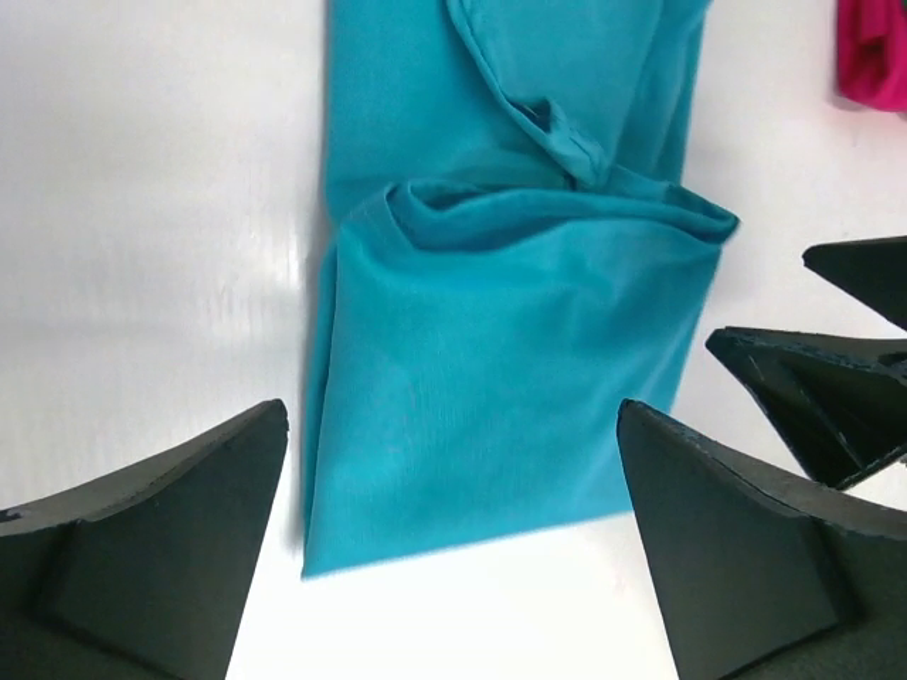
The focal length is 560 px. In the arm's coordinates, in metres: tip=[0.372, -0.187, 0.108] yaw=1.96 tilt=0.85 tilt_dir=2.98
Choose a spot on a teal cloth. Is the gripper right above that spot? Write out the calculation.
Teal cloth: at (517, 272)
Where the gripper would land: (342, 359)
Error right in the image ≈ 0.075 m
Error up in the image ≈ 0.032 m
Image right, in the arm's axes = (cos(yaw), sin(yaw)) = (cos(1.96), sin(1.96)) = (-0.379, 0.925)
Image up, in the arm's axes = (-sin(yaw), cos(yaw)) = (-0.925, -0.379)
Move = error right × image right + error up × image up = 0.075 × (-0.379, 0.925) + 0.032 × (-0.925, -0.379) = (-0.058, 0.057) m
Goal = tip + move = (0.372, -0.187) + (-0.058, 0.057) = (0.314, -0.130) m
Distance to move = √((-0.058)² + 0.057²) = 0.081 m
Lined up (within 0.02 m)? 0.081 ≥ 0.02, so no
